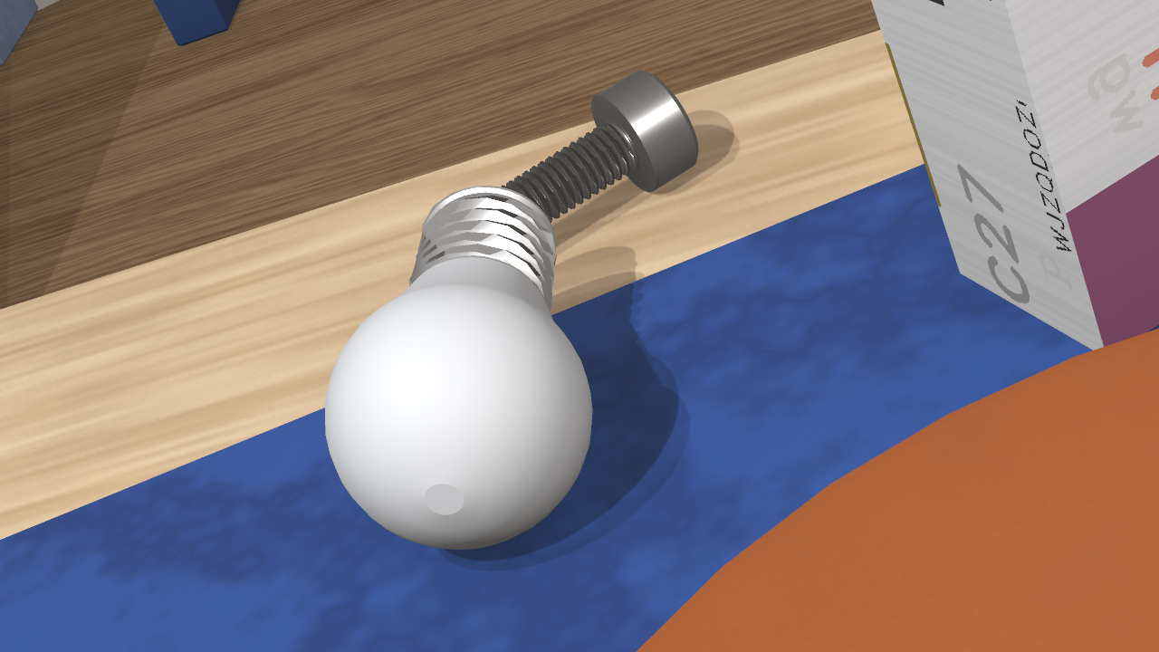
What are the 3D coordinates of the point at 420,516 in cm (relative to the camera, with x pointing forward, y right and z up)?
(31.4, -2.5, -3.0)

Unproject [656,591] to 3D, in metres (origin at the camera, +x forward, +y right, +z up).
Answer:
(0.309, 0.012, -0.041)

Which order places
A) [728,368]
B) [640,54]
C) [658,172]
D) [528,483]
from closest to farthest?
1. [528,483]
2. [728,368]
3. [658,172]
4. [640,54]

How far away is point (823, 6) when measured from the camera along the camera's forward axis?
187.8cm

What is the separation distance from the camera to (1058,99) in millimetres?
290

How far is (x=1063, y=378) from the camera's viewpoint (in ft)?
0.912

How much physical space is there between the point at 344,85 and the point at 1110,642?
1945 mm

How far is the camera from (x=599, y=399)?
0.357 meters

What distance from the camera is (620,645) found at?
0.302 meters

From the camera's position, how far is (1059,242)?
1.003 ft

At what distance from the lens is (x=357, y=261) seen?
0.436 meters

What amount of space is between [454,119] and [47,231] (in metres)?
0.479

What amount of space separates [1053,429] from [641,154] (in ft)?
0.482

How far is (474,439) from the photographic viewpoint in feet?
1.007

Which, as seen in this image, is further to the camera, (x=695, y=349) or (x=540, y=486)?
(x=695, y=349)

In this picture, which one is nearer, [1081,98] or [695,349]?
[1081,98]

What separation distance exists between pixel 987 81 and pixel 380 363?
10.2 centimetres
